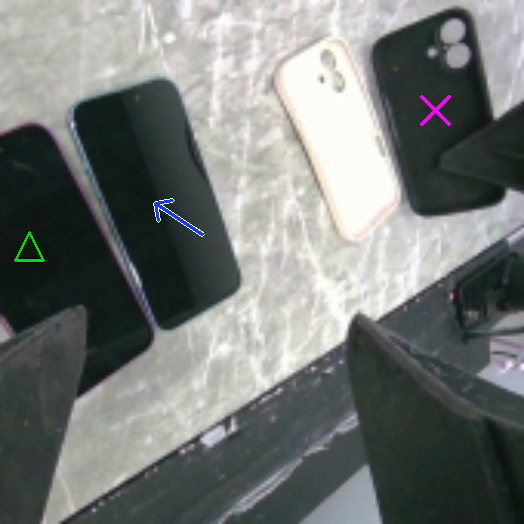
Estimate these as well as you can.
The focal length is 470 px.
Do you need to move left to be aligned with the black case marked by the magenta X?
nope
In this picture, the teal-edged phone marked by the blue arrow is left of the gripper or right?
left
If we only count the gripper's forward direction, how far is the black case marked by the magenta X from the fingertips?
248 mm
